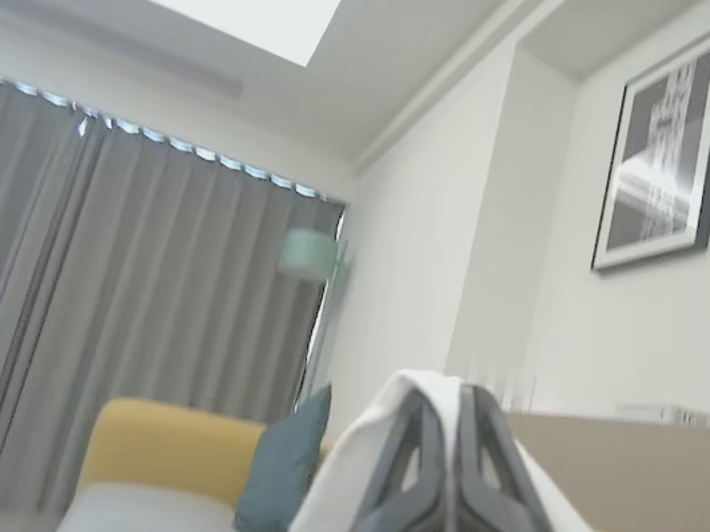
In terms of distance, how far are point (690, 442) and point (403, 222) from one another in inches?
78.28

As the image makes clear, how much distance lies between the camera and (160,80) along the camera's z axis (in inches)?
152.38

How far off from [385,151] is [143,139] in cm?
131.9

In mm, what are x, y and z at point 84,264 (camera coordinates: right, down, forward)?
(-1377, 6, 3590)

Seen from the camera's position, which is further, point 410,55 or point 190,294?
point 190,294

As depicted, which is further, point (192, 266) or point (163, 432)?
point (192, 266)

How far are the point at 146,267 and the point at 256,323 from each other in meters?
0.646

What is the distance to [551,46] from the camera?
7.313 feet

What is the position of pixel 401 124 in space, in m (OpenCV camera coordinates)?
(0.237, -0.691, 3.326)

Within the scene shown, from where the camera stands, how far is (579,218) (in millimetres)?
2041

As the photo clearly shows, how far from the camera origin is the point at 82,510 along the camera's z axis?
1.971m

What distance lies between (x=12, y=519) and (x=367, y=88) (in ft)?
8.507

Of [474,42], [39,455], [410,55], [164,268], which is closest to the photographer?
[474,42]

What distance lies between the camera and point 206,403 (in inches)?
142.54

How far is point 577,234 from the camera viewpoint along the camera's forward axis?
202.5 centimetres

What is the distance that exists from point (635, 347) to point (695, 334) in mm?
201

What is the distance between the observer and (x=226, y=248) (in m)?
3.822

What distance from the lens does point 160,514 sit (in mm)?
2001

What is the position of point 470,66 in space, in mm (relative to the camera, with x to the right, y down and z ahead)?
(464, -790, 2662)

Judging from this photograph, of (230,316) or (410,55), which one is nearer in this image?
(410,55)

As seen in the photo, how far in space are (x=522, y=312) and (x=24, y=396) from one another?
2.573 meters

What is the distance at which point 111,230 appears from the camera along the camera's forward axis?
12.021 ft

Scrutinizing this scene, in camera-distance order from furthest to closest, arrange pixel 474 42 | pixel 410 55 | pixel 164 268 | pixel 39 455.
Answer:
pixel 164 268 → pixel 39 455 → pixel 410 55 → pixel 474 42
